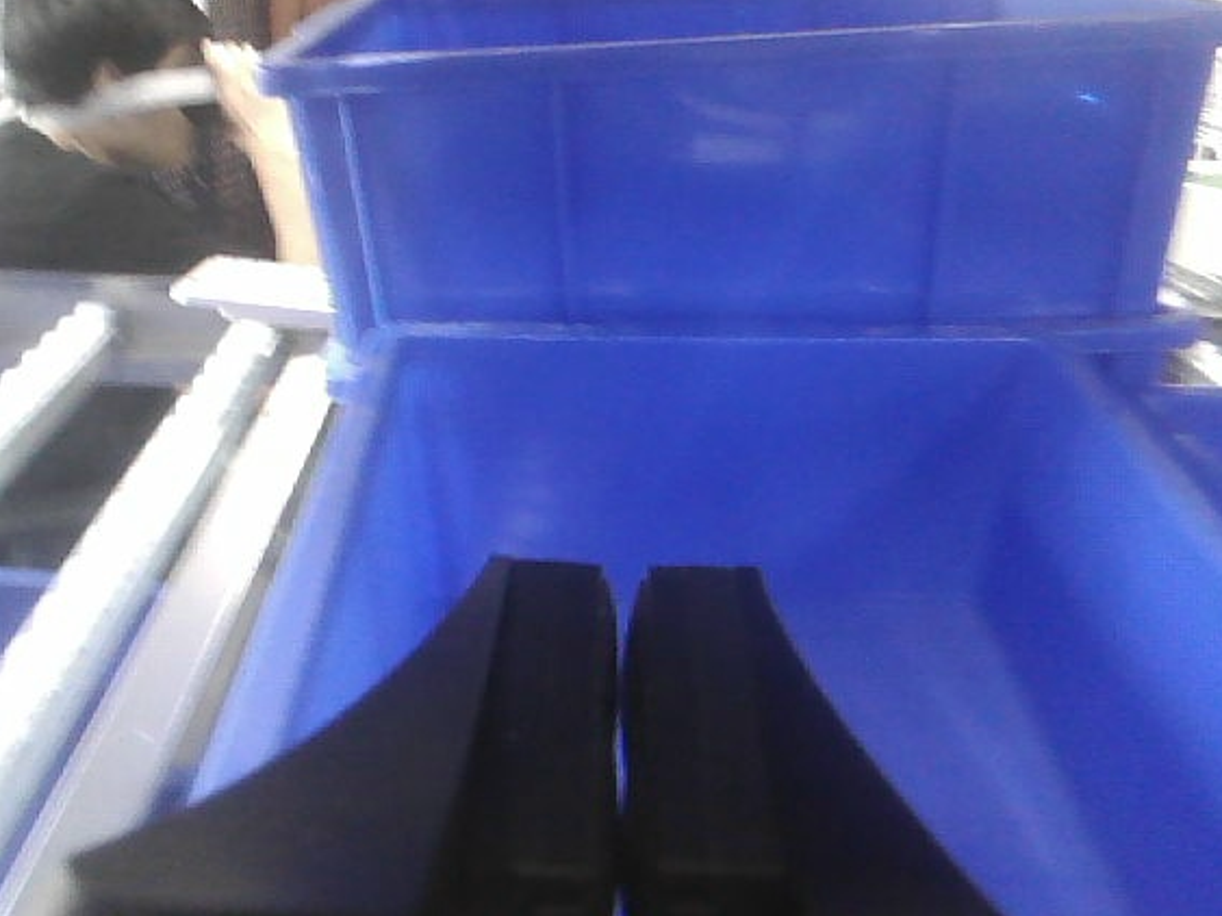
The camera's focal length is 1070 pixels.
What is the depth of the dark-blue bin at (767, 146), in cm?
51.9
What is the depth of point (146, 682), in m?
0.526
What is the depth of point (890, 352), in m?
0.538
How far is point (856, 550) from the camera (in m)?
0.594
